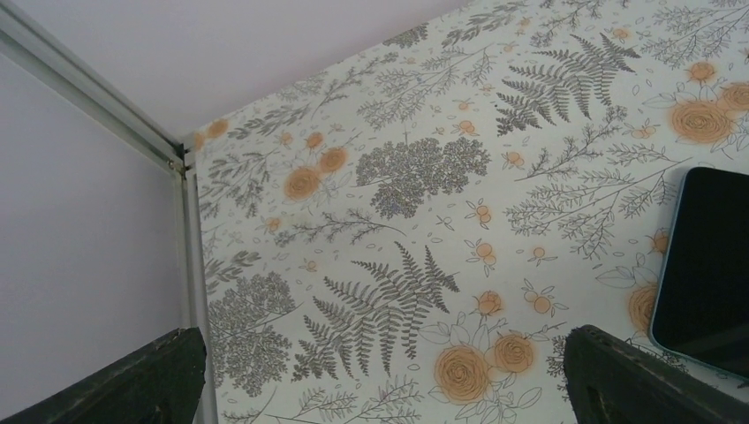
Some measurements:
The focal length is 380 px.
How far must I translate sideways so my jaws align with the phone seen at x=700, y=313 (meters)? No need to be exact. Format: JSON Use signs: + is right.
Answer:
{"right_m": 0.21}
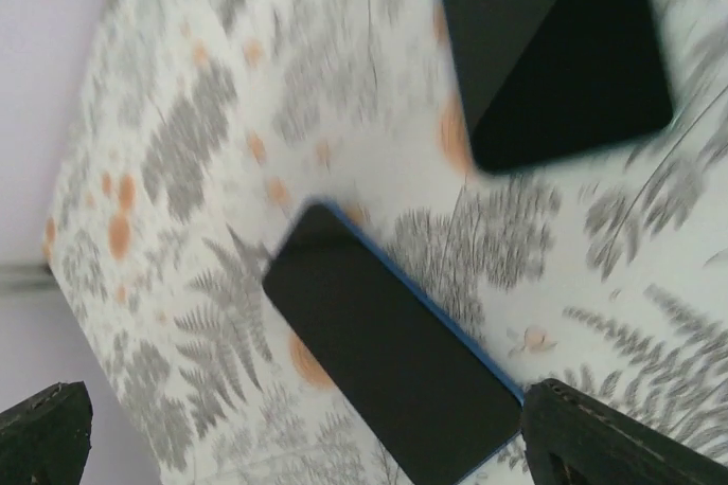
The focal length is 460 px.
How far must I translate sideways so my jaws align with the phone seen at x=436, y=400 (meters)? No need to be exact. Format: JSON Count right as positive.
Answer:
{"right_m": 0.06}
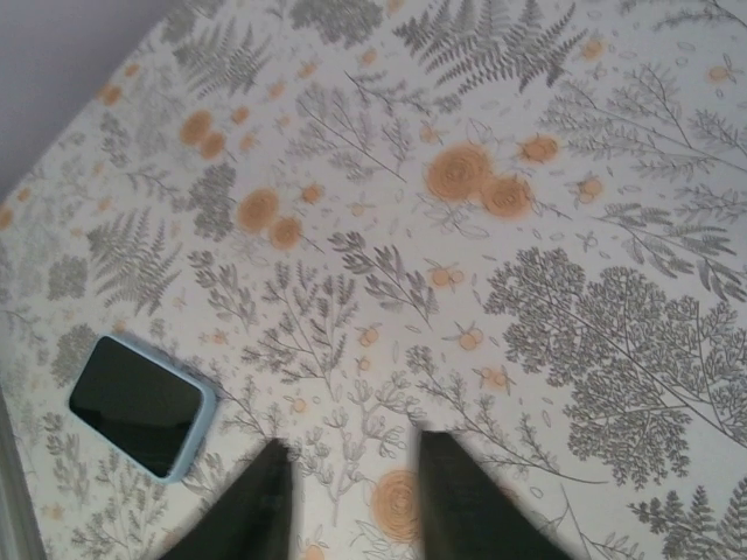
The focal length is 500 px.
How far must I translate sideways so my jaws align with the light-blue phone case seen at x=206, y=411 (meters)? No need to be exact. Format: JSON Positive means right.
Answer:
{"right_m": -0.12}
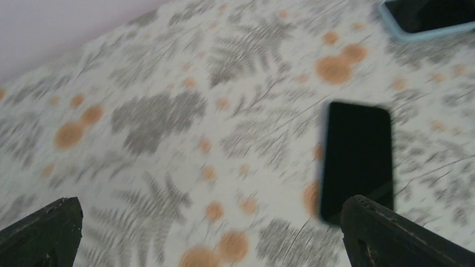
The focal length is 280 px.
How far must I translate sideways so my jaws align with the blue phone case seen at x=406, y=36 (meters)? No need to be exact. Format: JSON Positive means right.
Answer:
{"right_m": 0.26}
